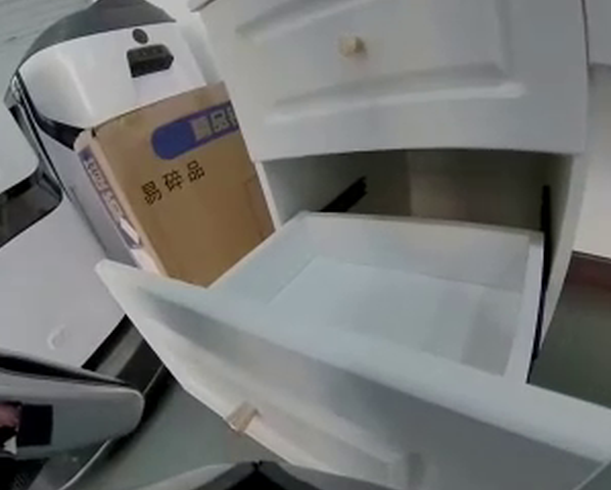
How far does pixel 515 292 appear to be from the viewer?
0.333m

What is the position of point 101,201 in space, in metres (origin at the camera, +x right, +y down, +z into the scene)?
(-0.444, -0.114, 0.605)

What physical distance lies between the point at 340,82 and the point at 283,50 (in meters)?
0.074

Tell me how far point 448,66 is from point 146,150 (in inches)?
20.51

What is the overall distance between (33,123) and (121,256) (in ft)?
1.761

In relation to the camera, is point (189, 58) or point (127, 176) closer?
point (127, 176)

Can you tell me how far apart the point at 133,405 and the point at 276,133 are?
0.343 metres

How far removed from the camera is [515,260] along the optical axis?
31.9 cm

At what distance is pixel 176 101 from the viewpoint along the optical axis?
1.932ft

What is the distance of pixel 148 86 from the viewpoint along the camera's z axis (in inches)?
31.32

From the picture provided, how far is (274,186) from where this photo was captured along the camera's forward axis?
47.0 centimetres

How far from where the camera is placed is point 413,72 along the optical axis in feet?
0.867

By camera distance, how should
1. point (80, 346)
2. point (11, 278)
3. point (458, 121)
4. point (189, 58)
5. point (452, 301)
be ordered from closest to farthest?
1. point (458, 121)
2. point (452, 301)
3. point (11, 278)
4. point (80, 346)
5. point (189, 58)

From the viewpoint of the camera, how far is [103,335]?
0.631 m

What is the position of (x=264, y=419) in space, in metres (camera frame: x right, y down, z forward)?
(-0.030, 0.136, 0.214)

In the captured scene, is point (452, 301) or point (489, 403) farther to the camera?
point (452, 301)

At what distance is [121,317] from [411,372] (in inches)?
31.62

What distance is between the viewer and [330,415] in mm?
142

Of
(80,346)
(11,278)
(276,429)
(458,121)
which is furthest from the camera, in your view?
(80,346)

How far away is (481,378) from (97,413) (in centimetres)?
15.7

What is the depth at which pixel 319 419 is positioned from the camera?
0.491ft

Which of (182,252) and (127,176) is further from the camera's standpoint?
(182,252)

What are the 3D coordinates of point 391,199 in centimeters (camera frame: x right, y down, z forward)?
(22.7, -12.5, 82.8)
